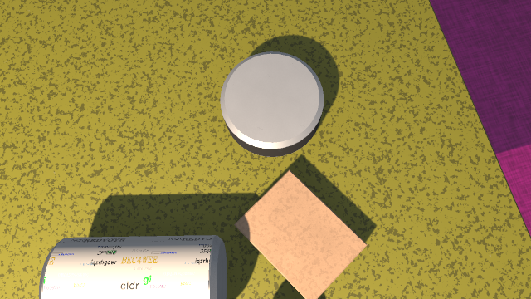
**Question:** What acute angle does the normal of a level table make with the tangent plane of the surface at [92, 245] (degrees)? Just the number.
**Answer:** 37

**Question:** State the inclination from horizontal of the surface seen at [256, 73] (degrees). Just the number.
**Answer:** 0

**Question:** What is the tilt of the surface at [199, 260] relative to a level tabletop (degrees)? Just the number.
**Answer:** 26

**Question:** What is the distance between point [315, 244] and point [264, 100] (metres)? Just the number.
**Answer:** 0.121

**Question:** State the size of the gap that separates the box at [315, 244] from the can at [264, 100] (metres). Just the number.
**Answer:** 0.016

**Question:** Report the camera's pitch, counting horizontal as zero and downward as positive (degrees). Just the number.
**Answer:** 75

